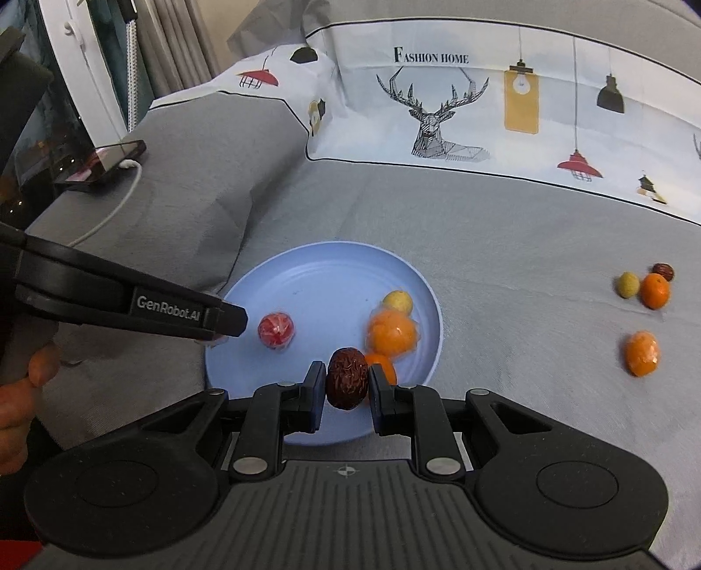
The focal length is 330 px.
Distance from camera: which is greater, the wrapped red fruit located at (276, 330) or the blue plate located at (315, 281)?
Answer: the blue plate
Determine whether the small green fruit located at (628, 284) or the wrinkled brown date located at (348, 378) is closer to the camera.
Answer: the wrinkled brown date
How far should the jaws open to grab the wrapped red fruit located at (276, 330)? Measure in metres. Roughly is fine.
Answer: 0.03 metres
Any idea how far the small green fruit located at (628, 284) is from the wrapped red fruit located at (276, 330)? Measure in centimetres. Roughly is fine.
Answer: 35 centimetres
